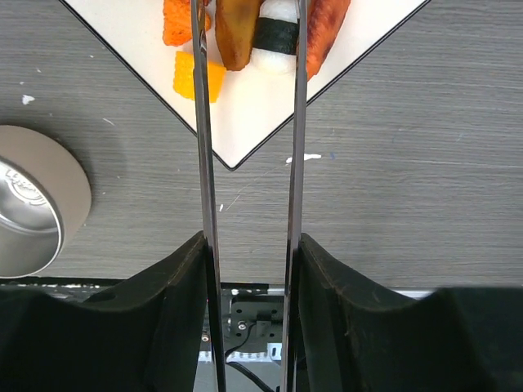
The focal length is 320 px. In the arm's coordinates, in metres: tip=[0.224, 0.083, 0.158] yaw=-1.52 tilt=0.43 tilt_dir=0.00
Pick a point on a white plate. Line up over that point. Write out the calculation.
White plate: pixel (253, 108)
Spot straight below the gripper: (251, 156)
Offset right in the picture ≈ 0.003 m
Offset up in the picture ≈ 0.038 m
Picture right, in the arm's axes = (cos(yaw), sin(yaw)) = (cos(-1.52), sin(-1.52)) = (0.051, -0.999)
Picture up, in the arm's axes = (-sin(yaw), cos(yaw)) = (0.999, 0.051)
Move = offset right × picture right + offset up × picture up = 0.003 × (0.051, -0.999) + 0.038 × (0.999, 0.051) = (0.038, -0.001) m
Target = tip + move = (0.224, 0.083) + (0.038, -0.001) = (0.262, 0.082) m
Length of the move = √(0.038² + (-0.001)²) = 0.038 m
Lined up already (within 0.02 m)? 0.038 ≥ 0.02, so no
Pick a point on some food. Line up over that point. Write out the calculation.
Food: pixel (237, 15)
Spot straight below the gripper: (251, 156)
Offset right in the picture ≈ -0.007 m
Offset up in the picture ≈ 0.099 m
Picture right, in the arm's axes = (cos(yaw), sin(yaw)) = (cos(-1.52), sin(-1.52)) = (0.051, -0.999)
Picture up, in the arm's axes = (-sin(yaw), cos(yaw)) = (0.999, 0.051)
Move = offset right × picture right + offset up × picture up = -0.007 × (0.051, -0.999) + 0.099 × (0.999, 0.051) = (0.099, 0.012) m
Target = tip + move = (0.224, 0.083) + (0.099, 0.012) = (0.323, 0.095) m
Length of the move = √(0.099² + 0.012²) = 0.100 m
Lined up already (within 0.02 m)? 0.100 ≥ 0.02, so no
